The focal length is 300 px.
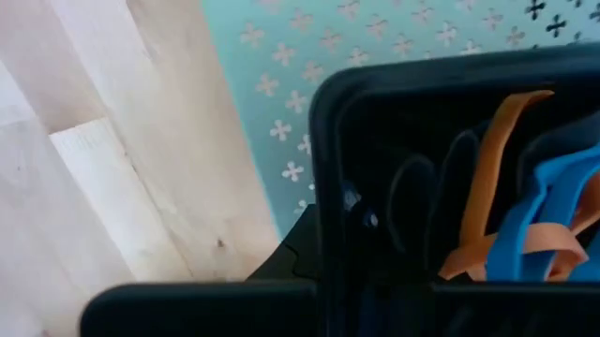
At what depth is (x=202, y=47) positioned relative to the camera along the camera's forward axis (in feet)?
0.712

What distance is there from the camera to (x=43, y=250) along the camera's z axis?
9.76 inches

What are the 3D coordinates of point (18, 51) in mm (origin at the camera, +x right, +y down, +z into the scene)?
(-189, -79, 204)

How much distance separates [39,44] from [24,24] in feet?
0.043

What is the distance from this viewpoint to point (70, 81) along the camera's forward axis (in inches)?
8.40

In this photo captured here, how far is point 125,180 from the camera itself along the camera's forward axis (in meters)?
0.239

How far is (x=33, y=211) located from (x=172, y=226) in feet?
0.347

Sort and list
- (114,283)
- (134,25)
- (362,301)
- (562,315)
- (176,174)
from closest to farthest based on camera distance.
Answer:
(562,315), (362,301), (134,25), (176,174), (114,283)

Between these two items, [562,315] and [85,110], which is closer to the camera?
[562,315]

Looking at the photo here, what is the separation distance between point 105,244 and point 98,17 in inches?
6.92

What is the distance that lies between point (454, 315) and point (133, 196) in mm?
256

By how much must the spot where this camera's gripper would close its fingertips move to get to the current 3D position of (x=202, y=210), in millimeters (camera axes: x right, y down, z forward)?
(-91, 17, 145)

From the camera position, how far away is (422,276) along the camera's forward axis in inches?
2.41

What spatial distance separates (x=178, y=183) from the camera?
245mm

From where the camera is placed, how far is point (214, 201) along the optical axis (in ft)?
0.830

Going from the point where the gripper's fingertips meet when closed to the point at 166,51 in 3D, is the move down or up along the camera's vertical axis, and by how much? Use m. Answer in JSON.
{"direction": "up", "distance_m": 0.101}

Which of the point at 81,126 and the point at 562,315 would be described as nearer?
the point at 562,315

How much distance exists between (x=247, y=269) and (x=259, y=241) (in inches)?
1.20

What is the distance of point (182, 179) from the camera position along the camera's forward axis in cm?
24.4

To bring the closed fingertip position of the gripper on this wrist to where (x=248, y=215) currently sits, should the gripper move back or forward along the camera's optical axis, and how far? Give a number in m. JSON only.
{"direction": "forward", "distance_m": 0.152}

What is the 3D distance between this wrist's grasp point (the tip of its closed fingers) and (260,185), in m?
0.150

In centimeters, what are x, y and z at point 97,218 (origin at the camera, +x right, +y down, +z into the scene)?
(-16.4, 4.2, 24.5)

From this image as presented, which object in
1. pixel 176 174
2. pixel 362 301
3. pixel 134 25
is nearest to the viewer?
pixel 362 301

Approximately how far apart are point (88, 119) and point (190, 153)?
7.6cm

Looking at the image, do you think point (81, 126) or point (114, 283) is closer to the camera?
point (81, 126)

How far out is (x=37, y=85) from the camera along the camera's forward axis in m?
0.211

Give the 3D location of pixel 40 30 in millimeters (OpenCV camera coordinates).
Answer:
(-172, -92, 202)
